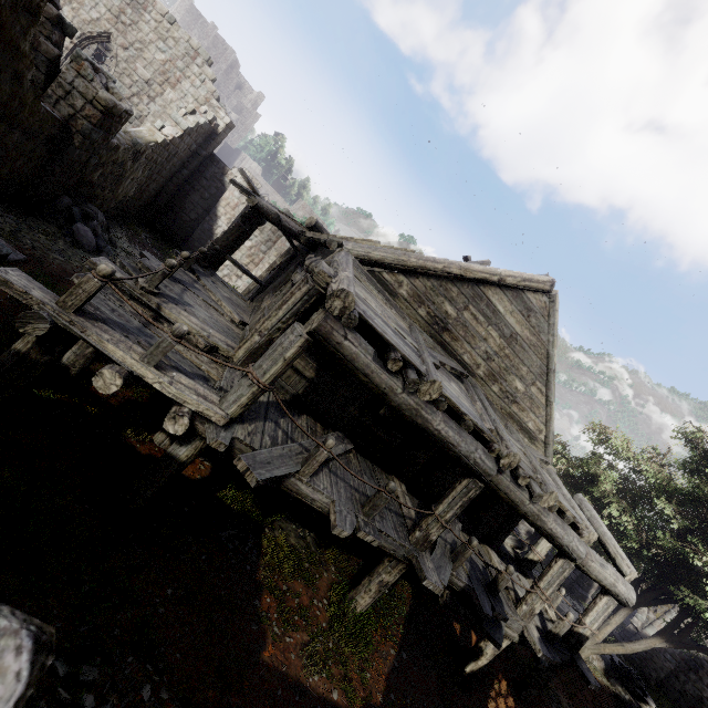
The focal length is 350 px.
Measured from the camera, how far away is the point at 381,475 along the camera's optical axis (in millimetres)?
8359

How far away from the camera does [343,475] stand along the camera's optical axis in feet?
22.7

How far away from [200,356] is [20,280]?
8.98ft

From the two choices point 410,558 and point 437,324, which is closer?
point 410,558

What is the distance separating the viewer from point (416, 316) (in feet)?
27.2

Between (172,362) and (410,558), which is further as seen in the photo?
(410,558)

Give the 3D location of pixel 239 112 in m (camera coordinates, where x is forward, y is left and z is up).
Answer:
(74.06, 23.95, 50.57)

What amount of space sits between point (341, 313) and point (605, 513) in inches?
607

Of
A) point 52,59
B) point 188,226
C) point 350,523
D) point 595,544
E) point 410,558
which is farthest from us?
point 188,226

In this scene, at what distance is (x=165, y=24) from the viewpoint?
17750 mm

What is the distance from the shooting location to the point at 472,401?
304 inches

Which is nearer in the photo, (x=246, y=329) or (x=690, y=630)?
(x=246, y=329)

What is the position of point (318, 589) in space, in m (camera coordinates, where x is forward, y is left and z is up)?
(7.06, 0.72, -4.69)

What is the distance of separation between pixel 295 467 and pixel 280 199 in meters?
70.9

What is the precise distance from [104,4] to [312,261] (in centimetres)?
2049

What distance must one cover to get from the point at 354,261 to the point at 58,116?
32.8 ft

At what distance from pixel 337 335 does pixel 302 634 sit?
205 inches

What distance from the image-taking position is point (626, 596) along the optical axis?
9.28 metres

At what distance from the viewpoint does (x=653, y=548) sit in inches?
514

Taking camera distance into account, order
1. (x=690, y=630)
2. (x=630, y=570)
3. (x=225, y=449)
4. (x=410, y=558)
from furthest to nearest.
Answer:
(x=690, y=630), (x=630, y=570), (x=410, y=558), (x=225, y=449)

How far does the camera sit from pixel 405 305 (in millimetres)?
8164

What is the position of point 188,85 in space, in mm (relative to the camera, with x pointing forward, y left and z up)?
(18703, 8738, 14173)

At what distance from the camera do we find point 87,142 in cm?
1099
